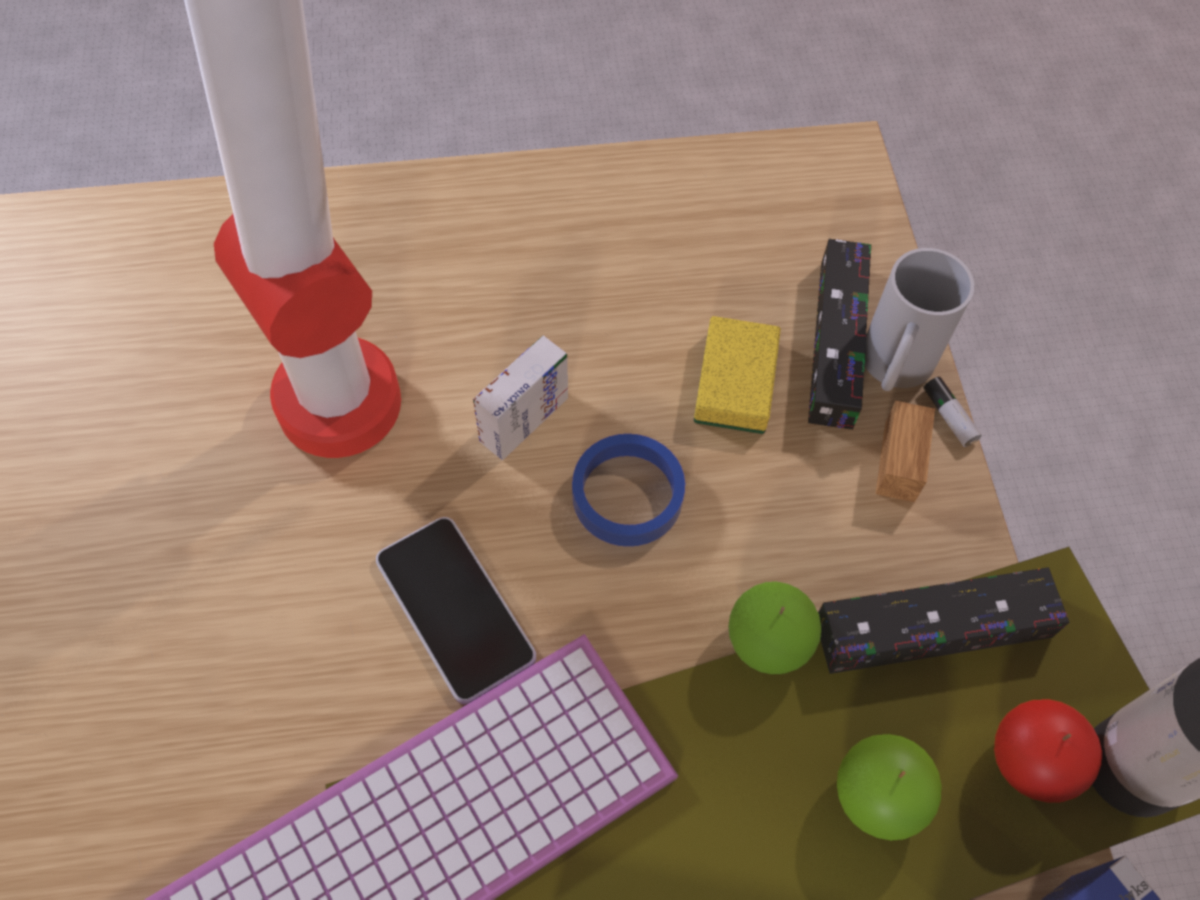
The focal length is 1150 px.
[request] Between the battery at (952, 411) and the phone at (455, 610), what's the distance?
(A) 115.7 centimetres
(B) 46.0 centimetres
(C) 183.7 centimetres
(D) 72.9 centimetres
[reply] B
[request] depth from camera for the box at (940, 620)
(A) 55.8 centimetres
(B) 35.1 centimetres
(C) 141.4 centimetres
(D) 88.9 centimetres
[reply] D
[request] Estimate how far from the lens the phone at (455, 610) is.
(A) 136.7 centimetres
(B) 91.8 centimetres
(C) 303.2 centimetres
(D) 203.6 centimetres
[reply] B
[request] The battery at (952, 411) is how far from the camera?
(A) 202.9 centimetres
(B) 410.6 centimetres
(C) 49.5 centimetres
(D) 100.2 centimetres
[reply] D
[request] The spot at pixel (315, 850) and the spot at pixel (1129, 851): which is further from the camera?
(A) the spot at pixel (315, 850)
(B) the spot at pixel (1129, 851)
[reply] B
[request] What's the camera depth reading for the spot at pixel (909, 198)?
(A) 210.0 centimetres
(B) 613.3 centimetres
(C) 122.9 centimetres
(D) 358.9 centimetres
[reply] A
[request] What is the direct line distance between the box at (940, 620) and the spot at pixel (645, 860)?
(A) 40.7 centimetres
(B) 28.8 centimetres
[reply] B
